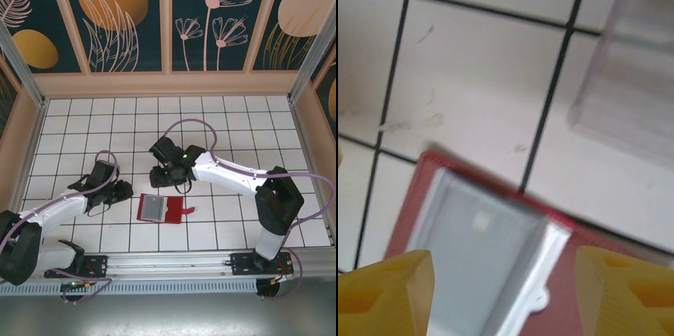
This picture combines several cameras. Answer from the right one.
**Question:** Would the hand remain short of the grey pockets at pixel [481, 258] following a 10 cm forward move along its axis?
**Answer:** no

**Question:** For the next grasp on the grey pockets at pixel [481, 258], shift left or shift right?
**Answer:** left

